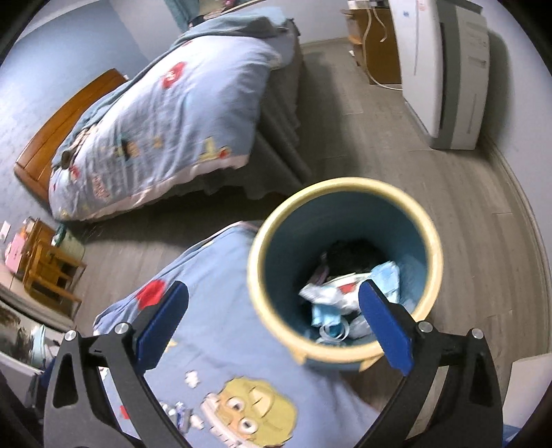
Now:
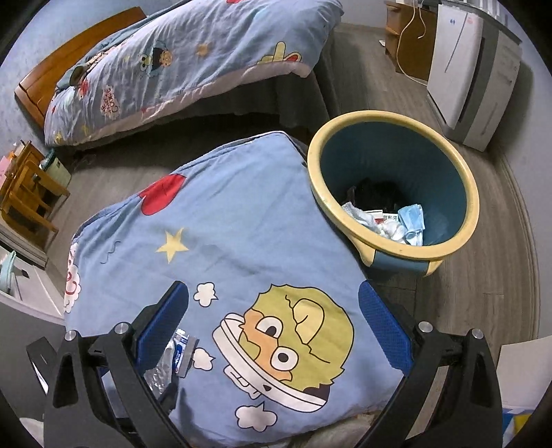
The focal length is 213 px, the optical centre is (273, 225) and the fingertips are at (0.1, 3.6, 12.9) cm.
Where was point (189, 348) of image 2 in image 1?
[186, 414]
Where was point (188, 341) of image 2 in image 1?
[185, 410]
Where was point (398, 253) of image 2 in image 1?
[326, 358]
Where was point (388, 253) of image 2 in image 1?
[316, 358]
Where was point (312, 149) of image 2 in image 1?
[251, 257]
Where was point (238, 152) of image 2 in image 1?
[201, 256]
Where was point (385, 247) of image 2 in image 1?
[314, 352]
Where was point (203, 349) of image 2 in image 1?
[195, 415]
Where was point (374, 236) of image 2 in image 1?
[306, 342]
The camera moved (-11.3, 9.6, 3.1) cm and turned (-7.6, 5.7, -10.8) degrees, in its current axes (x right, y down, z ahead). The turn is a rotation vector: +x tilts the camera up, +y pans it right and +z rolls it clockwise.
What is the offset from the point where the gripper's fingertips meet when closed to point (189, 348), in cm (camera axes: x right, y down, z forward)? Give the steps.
Same point in image 1: (186, 414)
Lens distortion: too large to triangulate
Depth by eye ≈ 19.8 cm
Right of the camera ≈ -9.5 cm
Down from the camera ≈ 13.9 cm
From the fingertips = (right, down, depth) − fingertips = (-9.5, 13.9, 19.8) − (0.1, 3.6, 12.9) = (-9.6, 10.3, 6.9) cm
If I closed now, would that point be between the fingertips? no
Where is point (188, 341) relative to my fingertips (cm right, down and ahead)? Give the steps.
Same point in image 1: (185, 410)
Lens distortion: too large to triangulate
Depth by eye ≈ 20.0 cm
Right of the camera ≈ -9.5 cm
Down from the camera ≈ 13.1 cm
From the fingertips = (right, down, depth) − fingertips = (-9.5, 13.1, 20.0) − (0.1, 3.6, 12.9) = (-9.6, 9.5, 7.1) cm
If I closed now, would that point be between the fingertips? no
